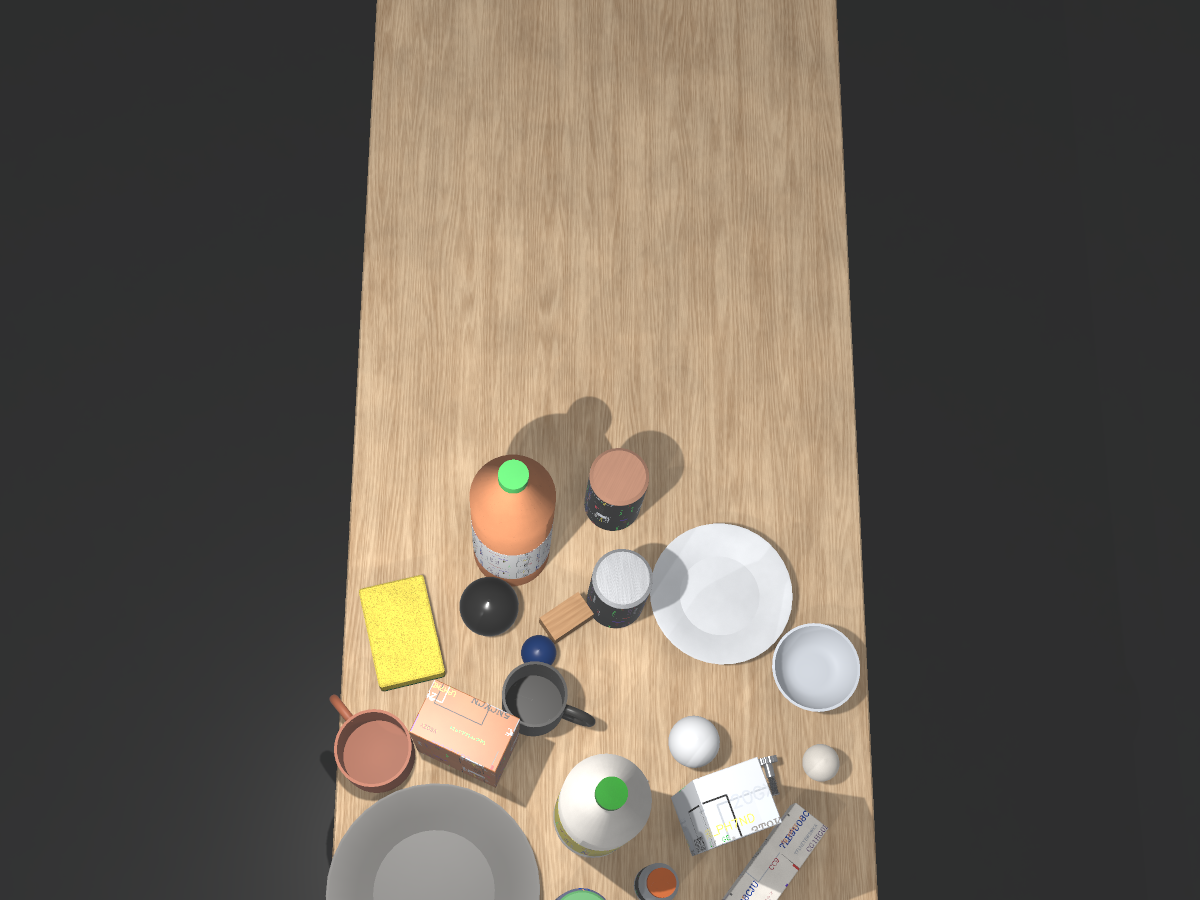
> how far is the sponge at (401, 633) from the ball at (694, 741) in real life
Round it.
The straight-line distance between the ball at (694, 741) and the sponge at (401, 633) is 1 ft.
> Give me the depth of the spot at pixel (1017, 99). Round it.
The z-distance from the camera to the spot at pixel (1017, 99) is 10 ft.
> Check if the ball at (694, 741) is closer to camera than the spot at pixel (432, 129).
yes
> Using depth, how far is the spot at pixel (699, 3) from the mug at (540, 699)? Round it.
Between the spot at pixel (699, 3) and the mug at (540, 699), the distance is 3 ft.
> The spot at pixel (1040, 145) — depth? Round it.
From the lens, the spot at pixel (1040, 145) is about 10 ft away.
> Tell me how far it is between the spot at pixel (1017, 99) and the spot at pixel (432, 129). Round it.
Taking depth into account, the spot at pixel (1017, 99) and the spot at pixel (432, 129) are 5 ft apart.
